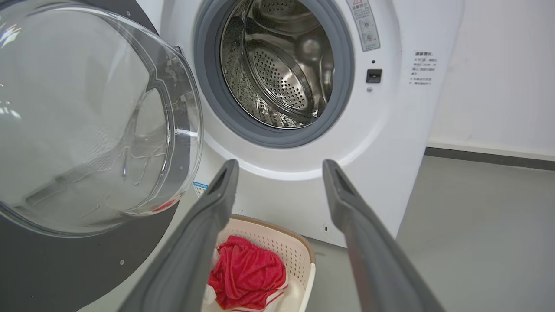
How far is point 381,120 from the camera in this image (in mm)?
373

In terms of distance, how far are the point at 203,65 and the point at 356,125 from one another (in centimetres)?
34.8

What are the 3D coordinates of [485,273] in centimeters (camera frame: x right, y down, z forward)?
(53.5, 30.2, 51.2)

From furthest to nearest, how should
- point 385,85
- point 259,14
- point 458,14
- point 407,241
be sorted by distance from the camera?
1. point 259,14
2. point 407,241
3. point 385,85
4. point 458,14

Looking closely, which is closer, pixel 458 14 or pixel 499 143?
pixel 458 14

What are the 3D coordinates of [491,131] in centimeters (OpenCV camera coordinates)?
(83.4, -8.7, 79.4)

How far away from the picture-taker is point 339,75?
368 mm

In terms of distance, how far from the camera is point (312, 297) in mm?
518

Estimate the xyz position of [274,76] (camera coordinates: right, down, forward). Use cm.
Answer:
(-0.3, -29.5, 81.2)

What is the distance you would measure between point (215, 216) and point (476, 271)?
0.746 metres

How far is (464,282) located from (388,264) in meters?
0.681

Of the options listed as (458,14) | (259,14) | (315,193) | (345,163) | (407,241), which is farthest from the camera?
(259,14)

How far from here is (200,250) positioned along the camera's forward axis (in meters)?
0.069

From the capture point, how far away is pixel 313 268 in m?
0.415

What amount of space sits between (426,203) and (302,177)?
514mm

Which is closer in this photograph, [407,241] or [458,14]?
[458,14]

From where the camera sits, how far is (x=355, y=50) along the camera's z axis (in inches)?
13.49

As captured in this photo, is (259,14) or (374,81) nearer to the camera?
(374,81)

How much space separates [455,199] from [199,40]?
0.918 metres

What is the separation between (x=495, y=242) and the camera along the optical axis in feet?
1.883

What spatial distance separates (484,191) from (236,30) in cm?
103.8

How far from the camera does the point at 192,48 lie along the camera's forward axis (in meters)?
0.460

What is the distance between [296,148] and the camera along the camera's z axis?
1.606ft
